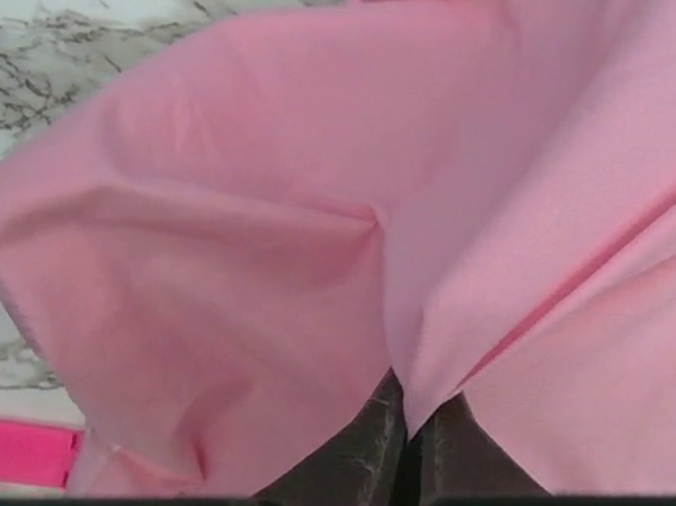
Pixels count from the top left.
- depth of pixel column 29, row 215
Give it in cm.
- Estimated at 23.2 centimetres.
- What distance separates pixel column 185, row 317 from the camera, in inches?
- It's roughly 9.8 inches from the lens.
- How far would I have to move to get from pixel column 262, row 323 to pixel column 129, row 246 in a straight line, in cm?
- My estimate is 5.1 centimetres.
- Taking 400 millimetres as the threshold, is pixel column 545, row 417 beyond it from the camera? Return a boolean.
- false
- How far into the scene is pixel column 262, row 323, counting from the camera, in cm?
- About 24.4 centimetres from the camera.
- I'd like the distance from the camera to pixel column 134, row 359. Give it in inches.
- 9.8 inches from the camera.
